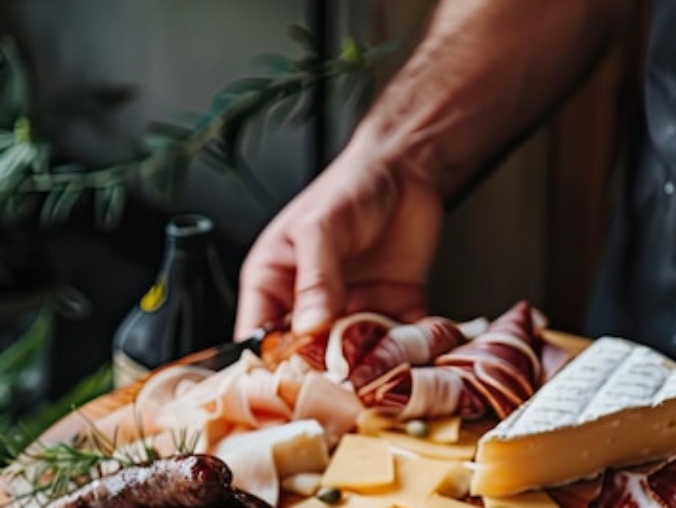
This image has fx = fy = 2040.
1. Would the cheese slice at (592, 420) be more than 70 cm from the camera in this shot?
yes
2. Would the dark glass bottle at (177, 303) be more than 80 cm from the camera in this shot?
yes
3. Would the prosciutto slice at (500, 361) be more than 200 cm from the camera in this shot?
no
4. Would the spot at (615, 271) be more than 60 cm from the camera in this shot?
yes
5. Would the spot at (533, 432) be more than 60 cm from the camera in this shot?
yes
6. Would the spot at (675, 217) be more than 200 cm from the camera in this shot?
no
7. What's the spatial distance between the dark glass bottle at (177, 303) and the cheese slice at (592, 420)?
29.5 cm
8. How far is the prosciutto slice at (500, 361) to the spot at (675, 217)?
13.2 cm
